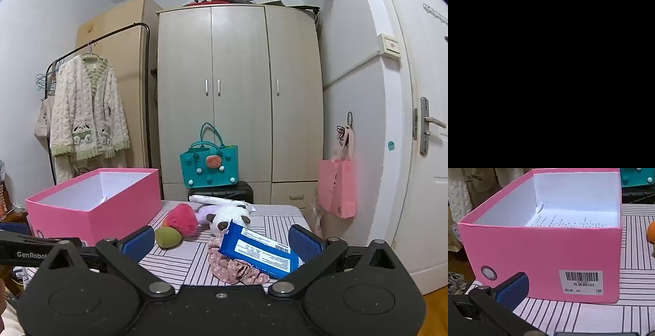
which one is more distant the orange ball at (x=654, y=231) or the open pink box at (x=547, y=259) the orange ball
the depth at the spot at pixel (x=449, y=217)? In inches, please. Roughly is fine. 54 in
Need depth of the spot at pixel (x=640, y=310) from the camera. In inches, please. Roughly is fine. 10 in
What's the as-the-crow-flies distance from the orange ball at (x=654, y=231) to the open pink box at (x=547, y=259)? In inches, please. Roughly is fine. 9 in
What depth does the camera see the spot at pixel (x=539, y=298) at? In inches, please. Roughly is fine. 12 in
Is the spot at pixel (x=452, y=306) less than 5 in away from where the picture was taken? yes
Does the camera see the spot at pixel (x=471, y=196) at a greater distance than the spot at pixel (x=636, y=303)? yes
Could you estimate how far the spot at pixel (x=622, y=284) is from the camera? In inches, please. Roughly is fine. 12 in
